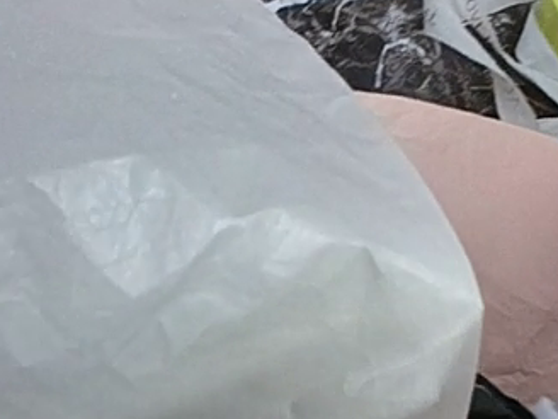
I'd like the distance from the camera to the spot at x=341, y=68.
~326mm.
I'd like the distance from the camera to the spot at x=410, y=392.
~104mm.
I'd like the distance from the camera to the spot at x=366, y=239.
~101mm.
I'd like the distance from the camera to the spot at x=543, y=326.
~260mm.
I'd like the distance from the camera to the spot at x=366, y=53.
~340mm.
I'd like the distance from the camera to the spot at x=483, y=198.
~279mm.
